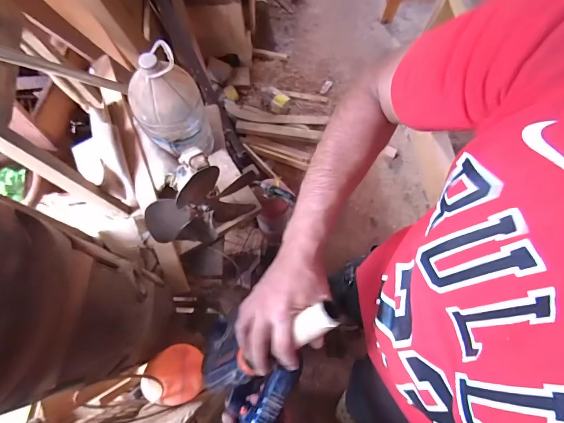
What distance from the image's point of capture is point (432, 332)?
330mm

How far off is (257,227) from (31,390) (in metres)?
1.106

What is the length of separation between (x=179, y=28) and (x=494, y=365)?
5.512 feet

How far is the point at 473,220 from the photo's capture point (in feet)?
0.918

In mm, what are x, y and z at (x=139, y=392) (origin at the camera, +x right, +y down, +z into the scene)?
(-385, 488, 890)

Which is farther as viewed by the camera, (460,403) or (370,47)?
(370,47)

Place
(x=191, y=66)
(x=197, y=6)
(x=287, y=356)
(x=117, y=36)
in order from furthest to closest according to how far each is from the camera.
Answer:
1. (x=191, y=66)
2. (x=197, y=6)
3. (x=117, y=36)
4. (x=287, y=356)

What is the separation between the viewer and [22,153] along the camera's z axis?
711mm

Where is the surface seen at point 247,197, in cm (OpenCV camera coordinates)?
(-11.1, -4.6, 107.3)

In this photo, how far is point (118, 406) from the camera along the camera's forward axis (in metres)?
0.851

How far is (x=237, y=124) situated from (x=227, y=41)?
405mm

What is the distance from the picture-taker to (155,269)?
1.034 metres

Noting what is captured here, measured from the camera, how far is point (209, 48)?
1610 millimetres

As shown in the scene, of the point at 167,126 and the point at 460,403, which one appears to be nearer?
the point at 460,403

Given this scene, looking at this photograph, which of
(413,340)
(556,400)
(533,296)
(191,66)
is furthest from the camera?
(191,66)

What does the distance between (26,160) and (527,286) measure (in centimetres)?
90.3

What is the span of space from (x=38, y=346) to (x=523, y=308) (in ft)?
1.718

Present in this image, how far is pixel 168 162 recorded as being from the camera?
977 mm

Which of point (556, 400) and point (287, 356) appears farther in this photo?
point (287, 356)

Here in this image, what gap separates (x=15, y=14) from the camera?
0.854 meters

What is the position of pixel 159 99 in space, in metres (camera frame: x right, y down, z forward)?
(-0.314, -0.288, 0.848)

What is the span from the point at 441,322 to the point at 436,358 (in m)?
0.038

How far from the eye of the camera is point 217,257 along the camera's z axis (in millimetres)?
1062
